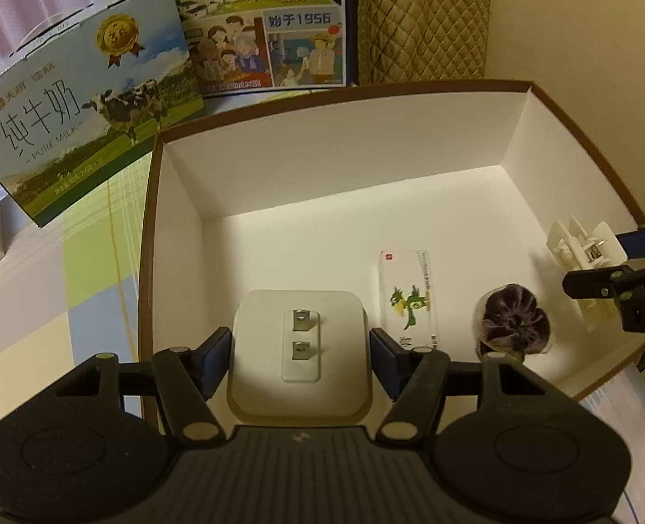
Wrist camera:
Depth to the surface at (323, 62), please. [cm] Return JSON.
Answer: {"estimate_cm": 39.1}
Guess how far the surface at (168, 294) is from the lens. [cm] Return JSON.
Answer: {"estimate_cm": 18.7}
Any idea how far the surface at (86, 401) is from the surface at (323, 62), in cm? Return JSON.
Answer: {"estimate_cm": 44.7}
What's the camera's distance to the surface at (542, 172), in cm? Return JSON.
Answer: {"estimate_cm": 28.0}
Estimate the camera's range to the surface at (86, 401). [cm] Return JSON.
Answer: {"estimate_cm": 5.9}
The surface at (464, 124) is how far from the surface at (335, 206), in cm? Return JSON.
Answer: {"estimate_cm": 14.9}
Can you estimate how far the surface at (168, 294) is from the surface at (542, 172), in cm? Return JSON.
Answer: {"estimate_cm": 34.4}
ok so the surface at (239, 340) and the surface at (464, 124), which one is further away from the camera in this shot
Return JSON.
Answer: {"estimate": "surface at (464, 124)"}
